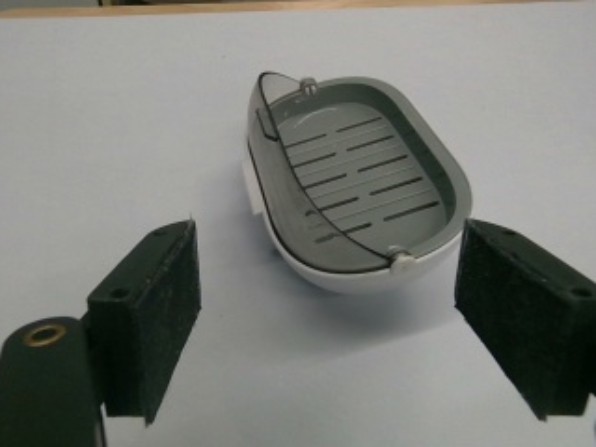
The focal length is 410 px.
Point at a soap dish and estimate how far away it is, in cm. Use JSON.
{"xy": [360, 190], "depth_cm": 19.3}
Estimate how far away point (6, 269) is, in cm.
18.7
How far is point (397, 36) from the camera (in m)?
0.39
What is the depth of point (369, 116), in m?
0.22
